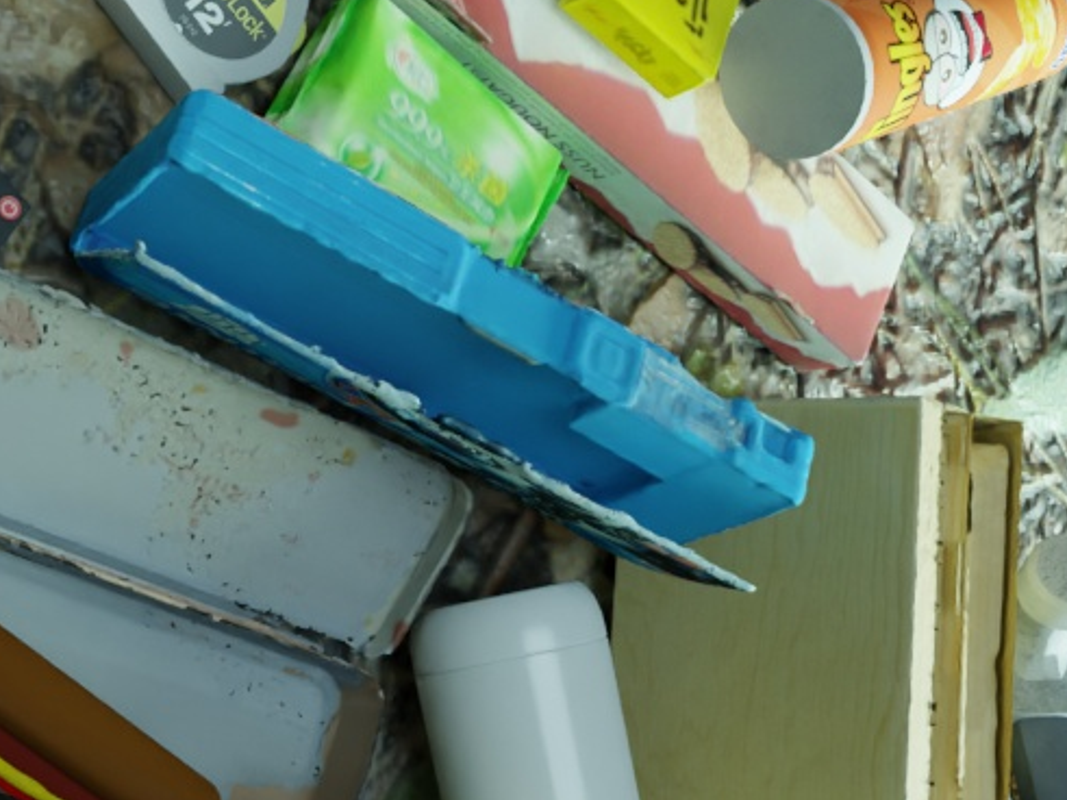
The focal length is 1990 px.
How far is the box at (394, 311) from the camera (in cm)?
65.2
